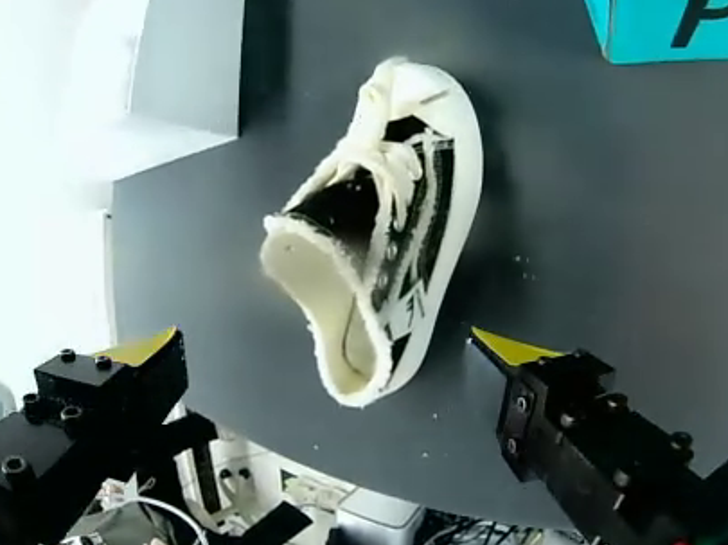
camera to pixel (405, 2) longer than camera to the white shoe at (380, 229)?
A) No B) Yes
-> B
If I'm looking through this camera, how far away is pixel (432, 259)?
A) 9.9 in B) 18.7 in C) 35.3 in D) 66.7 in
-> A
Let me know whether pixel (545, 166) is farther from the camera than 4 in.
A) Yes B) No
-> A
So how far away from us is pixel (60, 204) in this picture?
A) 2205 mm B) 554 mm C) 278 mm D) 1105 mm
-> D
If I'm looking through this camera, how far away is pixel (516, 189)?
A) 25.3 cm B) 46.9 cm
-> A
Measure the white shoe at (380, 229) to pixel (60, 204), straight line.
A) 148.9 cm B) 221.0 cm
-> A
